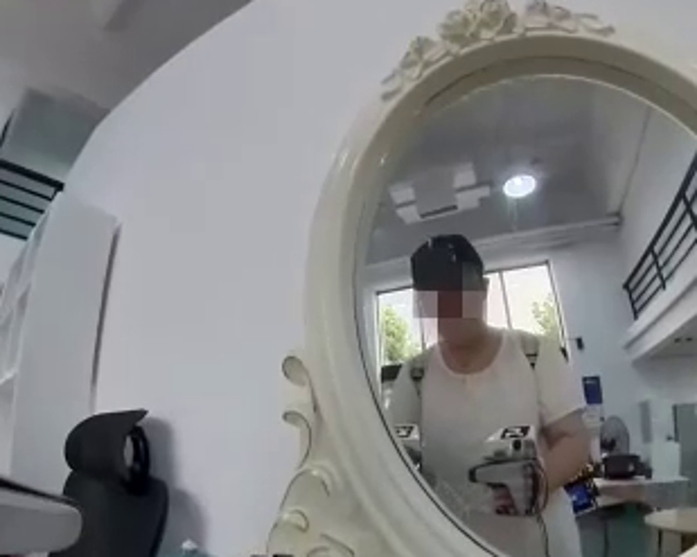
Along the viewing direction, how far away is the point at (470, 95)? A rough figure will do. Tell me briefly.
Roughly 18 inches from the viewpoint.

In this picture, how far from the camera is the point at (102, 323)? A rough figure will do. Tell me briefly.
Roughly 39 inches from the viewpoint.

Give an estimate of the distance between the point at (470, 95) and the point at (73, 181). A rough figure will do. Tell me briefly.
It comes to 126 inches.

Is the distance from the camera to the point at (447, 492) greater than the distance to the point at (177, 156)? (yes/no)
no

Guess how far the point at (301, 393) is from the lens. A rough figure will do. Tell me briefly.
Roughly 14 inches.

Compute the depth of the point at (73, 181) in camera coordinates. A rough figure will do. Tell me briefly.
Estimated at 96 inches.

How far away from the viewer does the point at (233, 294) sit? A rough figure will do. Tell me briefly.
Close to 24 inches.

